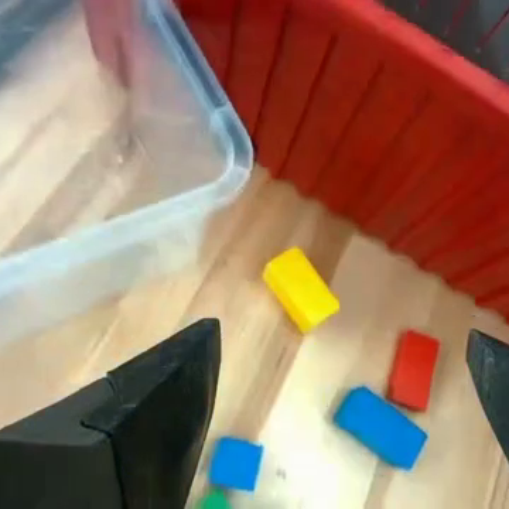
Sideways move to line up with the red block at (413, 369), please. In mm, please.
right: 82 millimetres
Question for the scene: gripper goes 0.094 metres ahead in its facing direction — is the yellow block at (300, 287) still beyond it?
yes
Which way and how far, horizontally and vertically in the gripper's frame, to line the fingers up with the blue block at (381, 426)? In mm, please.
right: 50 millimetres, down: 173 millimetres
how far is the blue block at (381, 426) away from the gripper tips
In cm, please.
approximately 25.2 centimetres
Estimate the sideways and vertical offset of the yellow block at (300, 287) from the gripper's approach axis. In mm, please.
left: 9 millimetres, down: 86 millimetres
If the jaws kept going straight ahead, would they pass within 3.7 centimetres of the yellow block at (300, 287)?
no
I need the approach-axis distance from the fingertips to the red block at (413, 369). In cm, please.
approximately 22.0 centimetres
